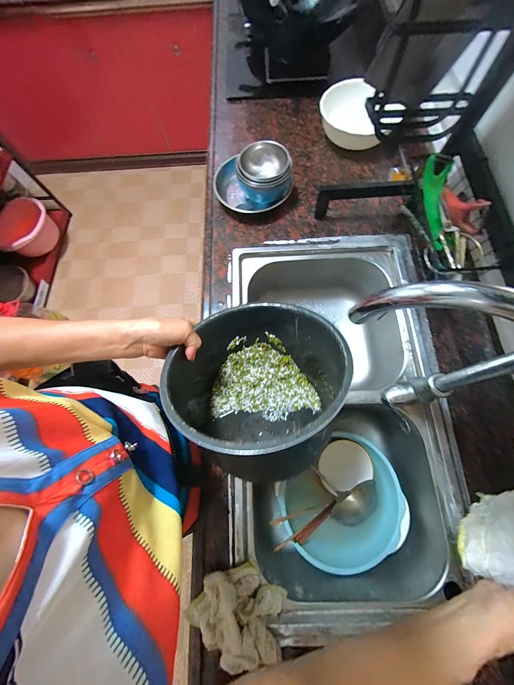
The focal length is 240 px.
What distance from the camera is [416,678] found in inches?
9.23

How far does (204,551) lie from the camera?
438mm

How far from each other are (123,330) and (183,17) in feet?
5.494

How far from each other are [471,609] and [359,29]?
1206mm

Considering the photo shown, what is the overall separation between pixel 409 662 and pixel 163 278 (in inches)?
65.78

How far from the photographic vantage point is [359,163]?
27.15 inches

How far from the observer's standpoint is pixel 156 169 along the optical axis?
1.774 metres

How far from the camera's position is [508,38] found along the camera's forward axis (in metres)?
0.345

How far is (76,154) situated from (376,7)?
205.0cm

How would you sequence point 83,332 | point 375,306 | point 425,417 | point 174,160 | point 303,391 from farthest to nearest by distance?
point 174,160
point 425,417
point 303,391
point 83,332
point 375,306

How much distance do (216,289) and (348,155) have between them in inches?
21.70

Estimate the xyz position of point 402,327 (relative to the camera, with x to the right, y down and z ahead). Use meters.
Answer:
(0.336, -0.035, 0.558)

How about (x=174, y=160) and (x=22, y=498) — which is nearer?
(x=22, y=498)

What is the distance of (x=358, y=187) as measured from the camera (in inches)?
22.40

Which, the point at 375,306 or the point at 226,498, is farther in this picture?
the point at 226,498

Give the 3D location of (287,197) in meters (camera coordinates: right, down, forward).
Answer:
(0.079, -0.375, 0.625)

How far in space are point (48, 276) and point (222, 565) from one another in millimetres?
1849

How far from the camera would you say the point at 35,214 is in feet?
4.546

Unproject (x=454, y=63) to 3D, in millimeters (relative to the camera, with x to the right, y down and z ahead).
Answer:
(306, -432, 375)

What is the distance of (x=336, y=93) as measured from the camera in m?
0.683

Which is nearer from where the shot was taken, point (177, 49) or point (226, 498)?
point (226, 498)

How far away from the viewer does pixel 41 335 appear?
294 mm

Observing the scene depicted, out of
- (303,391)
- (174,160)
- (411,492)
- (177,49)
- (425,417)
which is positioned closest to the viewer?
(303,391)
